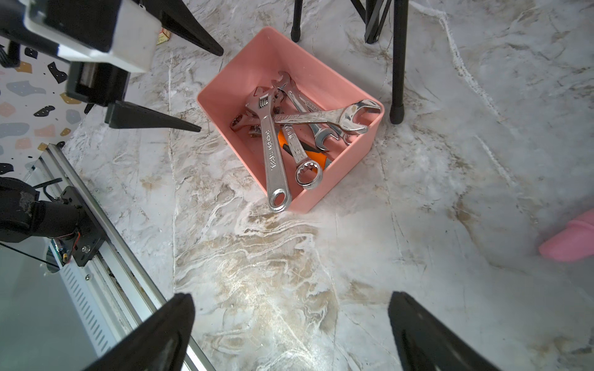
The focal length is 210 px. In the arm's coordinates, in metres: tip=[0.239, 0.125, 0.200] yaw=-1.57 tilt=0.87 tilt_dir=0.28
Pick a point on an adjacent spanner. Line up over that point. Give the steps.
Adjacent spanner: at (285, 85)
Where the gripper would land: (339, 282)
Gap right in the picture ≈ -0.068 m
Gap up in the picture ≈ 0.287 m
Picture right, in the arm's axes = (cos(yaw), sin(yaw)) = (cos(-1.57), sin(-1.57)) = (0.001, -1.000)
Picture up, in the arm's axes = (-sin(yaw), cos(yaw)) = (1.000, 0.001)
Move = gap right × picture right + gap up × picture up = -0.068 × (0.001, -1.000) + 0.287 × (1.000, 0.001) = (0.287, 0.068) m
New position = tip + move = (0.239, 0.125) + (0.287, 0.068) = (0.526, 0.193) m
Distance to move = √(0.287² + 0.068²) = 0.295 m
Lined up before moving (within 0.02 m)? 0.295 ≥ 0.02, so no
